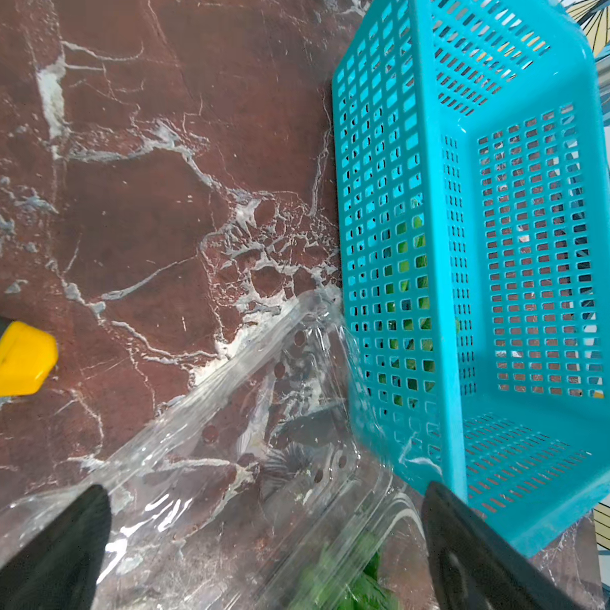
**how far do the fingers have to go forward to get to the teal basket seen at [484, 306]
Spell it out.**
Twenty-six centimetres.

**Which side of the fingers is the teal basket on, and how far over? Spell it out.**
Twenty-three centimetres to the right.

